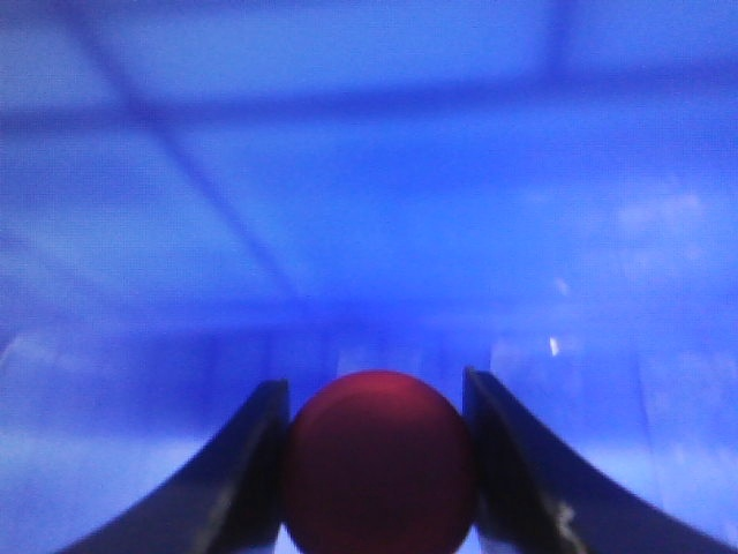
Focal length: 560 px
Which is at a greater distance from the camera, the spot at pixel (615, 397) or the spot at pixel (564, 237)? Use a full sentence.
Out of the spot at pixel (615, 397) and the spot at pixel (564, 237), the one further from the camera is the spot at pixel (615, 397).
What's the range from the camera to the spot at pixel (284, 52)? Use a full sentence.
The estimated depth of the spot at pixel (284, 52) from the camera is 3.1 in.
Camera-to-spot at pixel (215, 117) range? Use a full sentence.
The camera sees the spot at pixel (215, 117) at a depth of 3.6 in.
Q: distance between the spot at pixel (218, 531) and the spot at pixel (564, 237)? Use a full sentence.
The vector from the spot at pixel (218, 531) to the spot at pixel (564, 237) has a length of 3.6 in.
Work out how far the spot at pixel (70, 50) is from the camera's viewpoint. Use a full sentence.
The spot at pixel (70, 50) appears at a camera distance of 3.1 in.
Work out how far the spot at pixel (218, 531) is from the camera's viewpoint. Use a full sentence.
From where the picture was taken, the spot at pixel (218, 531) is about 2.6 in away.
